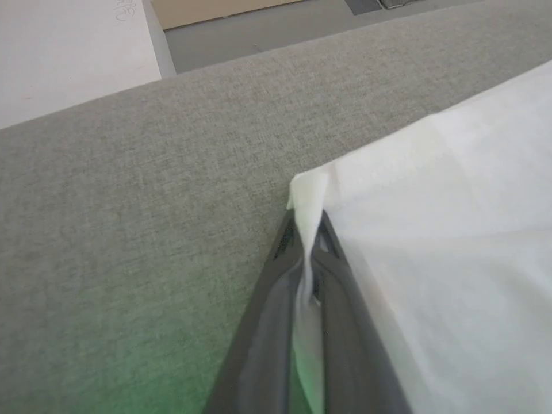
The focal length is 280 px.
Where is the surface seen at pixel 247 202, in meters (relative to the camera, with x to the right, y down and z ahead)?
(-0.009, -0.001, 0.091)

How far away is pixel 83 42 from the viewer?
381 mm

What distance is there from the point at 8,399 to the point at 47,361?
0.01 metres

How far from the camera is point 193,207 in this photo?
0.300 feet

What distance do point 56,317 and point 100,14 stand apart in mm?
472

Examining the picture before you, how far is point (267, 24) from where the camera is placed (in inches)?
22.47

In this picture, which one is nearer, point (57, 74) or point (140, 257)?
point (140, 257)

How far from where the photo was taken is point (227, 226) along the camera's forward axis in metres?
0.09

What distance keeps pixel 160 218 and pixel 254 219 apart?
29 millimetres

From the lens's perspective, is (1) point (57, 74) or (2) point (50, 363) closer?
(2) point (50, 363)

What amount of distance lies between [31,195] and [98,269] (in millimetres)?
37

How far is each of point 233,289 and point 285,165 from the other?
0.144 feet

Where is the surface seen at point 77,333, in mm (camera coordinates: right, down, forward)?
(-55, 35, 81)

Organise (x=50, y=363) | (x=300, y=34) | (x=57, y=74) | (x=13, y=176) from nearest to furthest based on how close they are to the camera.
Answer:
(x=50, y=363) < (x=13, y=176) < (x=57, y=74) < (x=300, y=34)

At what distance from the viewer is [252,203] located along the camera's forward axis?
0.09m

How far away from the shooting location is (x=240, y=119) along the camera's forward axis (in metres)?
0.10

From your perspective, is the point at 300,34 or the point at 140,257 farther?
the point at 300,34

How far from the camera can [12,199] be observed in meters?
0.10

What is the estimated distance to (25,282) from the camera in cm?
8.7

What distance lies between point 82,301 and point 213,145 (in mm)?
61

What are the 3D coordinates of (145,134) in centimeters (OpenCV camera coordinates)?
(-4.7, -2.6, 10.2)

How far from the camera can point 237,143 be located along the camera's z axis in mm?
100

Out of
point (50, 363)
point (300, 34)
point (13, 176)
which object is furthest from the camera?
point (300, 34)
